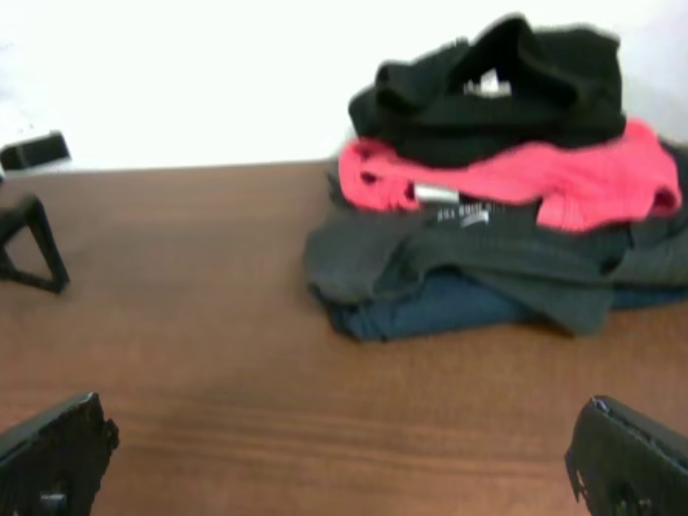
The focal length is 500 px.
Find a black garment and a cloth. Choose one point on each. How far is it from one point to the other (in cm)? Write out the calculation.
Black garment: pixel (446, 127), depth ≈ 33.6 cm
Cloth: pixel (608, 183), depth ≈ 30.7 cm
Gap in the image plane ≈ 10.2 cm
Depth gap = 33.6 - 30.7 = 2.9 cm
Distance = √(gap in the image plane² + depth gap²) = √(10.2² + 2.9²) = 10.6 cm
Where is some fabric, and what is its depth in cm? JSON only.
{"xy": [373, 252], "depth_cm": 32.9}
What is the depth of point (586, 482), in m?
0.091
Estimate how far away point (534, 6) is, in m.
0.510
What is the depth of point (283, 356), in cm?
34.8
